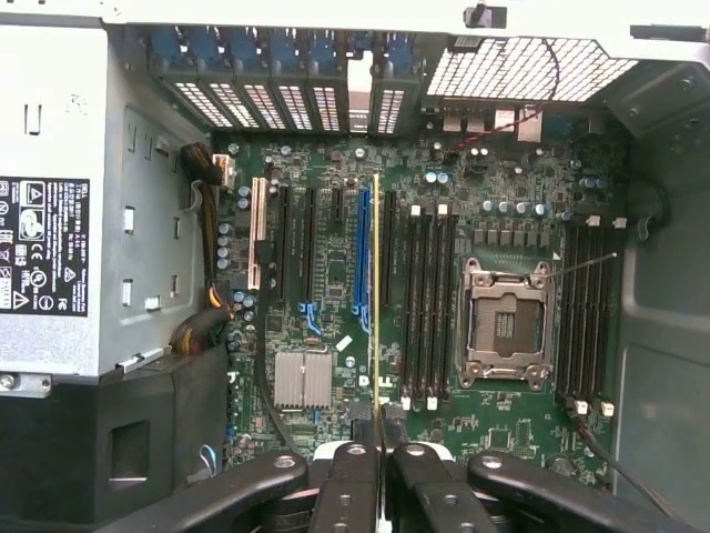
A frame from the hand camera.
**Question:** Judge whether the spot at pixel (326,229) lies more than 9 inches away from the camera. True or false?
**Answer:** true

**Question:** What is the depth value of the motherboard at (333,268)? Write 'can't see it' for anything that's not in the picture.
**Answer:** 13.7 inches

**Question:** Has the spot at pixel (525,493) got more than 2 inches of space between it and the camera? True or false?
**Answer:** true

